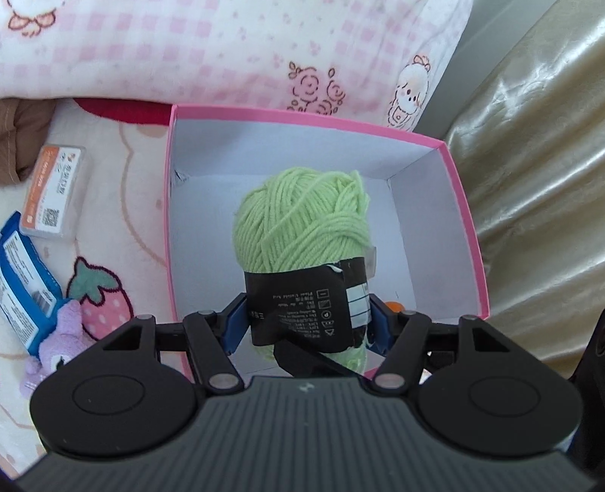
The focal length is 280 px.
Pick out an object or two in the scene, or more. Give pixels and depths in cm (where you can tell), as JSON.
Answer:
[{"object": "purple plush toy", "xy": [57, 341]}, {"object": "orange label", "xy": [55, 193]}, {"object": "open pink box", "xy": [469, 227], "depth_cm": 26.8}, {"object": "blue packet", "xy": [27, 284]}]

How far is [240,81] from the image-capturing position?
0.848 ft

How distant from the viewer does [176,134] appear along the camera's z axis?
7.49 inches

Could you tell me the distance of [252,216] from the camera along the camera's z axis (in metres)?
0.123

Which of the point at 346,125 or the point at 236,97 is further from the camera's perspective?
the point at 236,97

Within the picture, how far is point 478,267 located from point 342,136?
0.194m

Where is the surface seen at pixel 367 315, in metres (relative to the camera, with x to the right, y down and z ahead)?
(0.028, 0.036, 0.121)

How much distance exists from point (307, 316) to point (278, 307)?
1.3 centimetres

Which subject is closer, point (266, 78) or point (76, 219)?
point (76, 219)

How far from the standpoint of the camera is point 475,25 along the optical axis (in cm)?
49.2

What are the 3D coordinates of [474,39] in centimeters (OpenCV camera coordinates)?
(46.6, -53.5, 53.1)

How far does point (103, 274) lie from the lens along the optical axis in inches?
8.00

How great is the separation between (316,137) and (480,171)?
529mm

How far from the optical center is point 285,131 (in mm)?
223

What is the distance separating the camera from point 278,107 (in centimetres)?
30.1

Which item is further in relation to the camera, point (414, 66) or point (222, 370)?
point (414, 66)

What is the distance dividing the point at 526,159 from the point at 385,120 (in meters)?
0.377

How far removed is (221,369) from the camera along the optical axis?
6.4 centimetres
